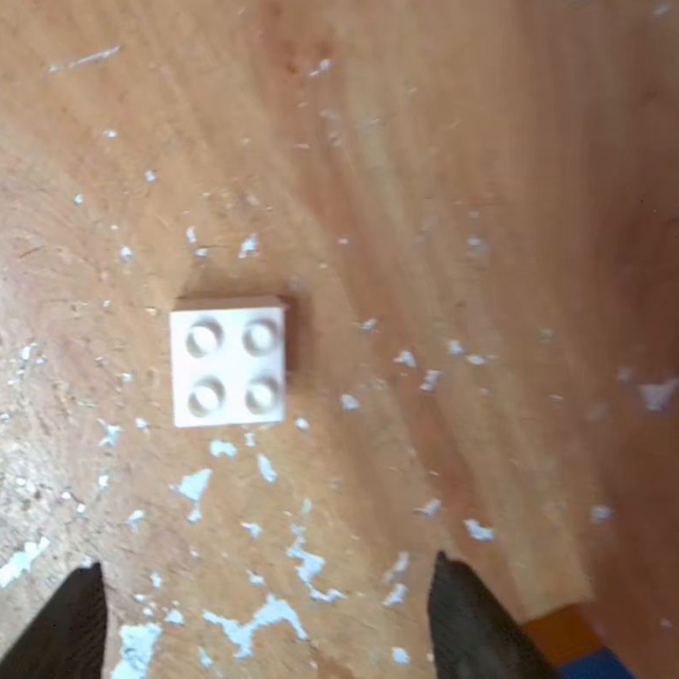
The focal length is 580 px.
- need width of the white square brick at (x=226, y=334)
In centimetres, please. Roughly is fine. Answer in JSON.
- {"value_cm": 3}
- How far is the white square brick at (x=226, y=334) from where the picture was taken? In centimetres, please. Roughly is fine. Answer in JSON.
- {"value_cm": 16}
